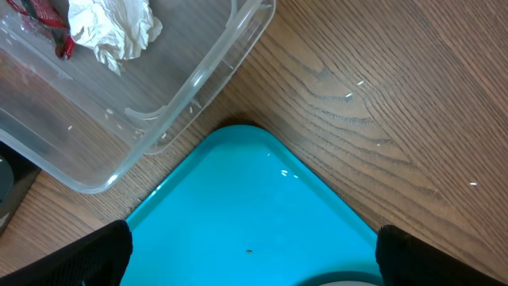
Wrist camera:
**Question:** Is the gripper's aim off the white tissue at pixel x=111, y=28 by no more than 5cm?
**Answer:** Nope.

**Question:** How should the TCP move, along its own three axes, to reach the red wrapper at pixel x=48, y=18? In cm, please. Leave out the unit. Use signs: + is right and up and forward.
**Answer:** (-17.7, 7.2, 17.1)

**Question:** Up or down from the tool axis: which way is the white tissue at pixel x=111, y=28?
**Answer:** up

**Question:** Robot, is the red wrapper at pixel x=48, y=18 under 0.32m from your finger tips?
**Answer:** Yep.

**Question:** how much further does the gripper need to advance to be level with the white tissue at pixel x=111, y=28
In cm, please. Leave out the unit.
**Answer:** 13.6

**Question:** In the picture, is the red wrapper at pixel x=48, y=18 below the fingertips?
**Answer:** Nope.

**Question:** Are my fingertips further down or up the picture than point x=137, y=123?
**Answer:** Down.

